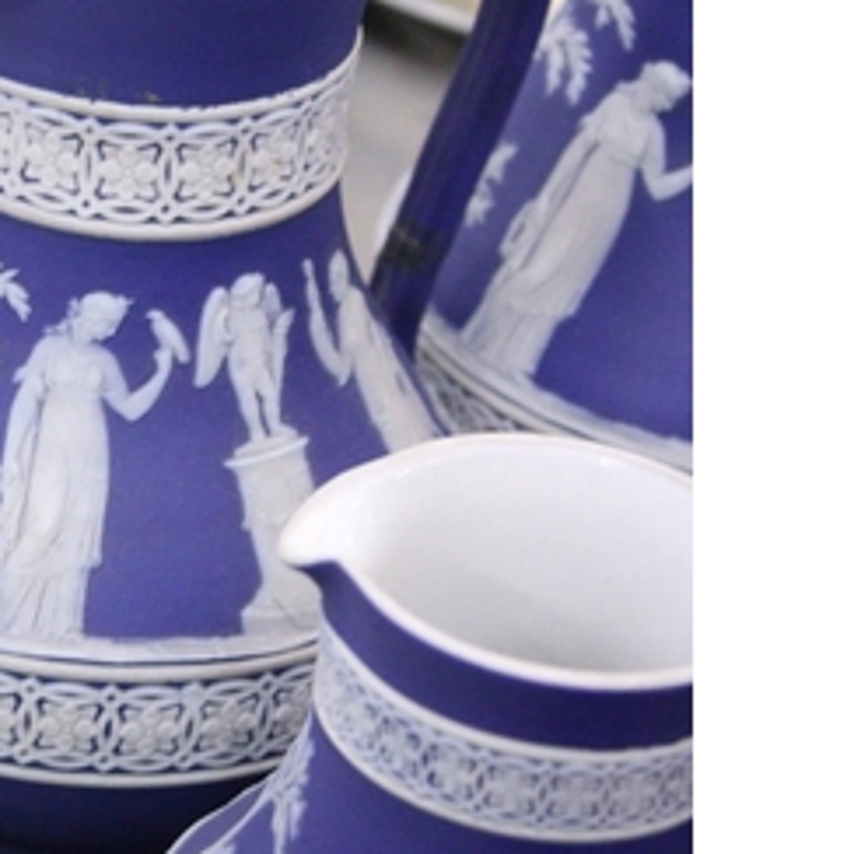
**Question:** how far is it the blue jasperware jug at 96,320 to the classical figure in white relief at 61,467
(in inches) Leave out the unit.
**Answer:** 1.0

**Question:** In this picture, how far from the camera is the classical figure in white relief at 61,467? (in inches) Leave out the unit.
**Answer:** 26.3

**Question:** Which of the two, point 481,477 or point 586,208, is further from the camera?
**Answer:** point 586,208

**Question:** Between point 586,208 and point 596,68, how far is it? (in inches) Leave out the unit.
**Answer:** 1.0

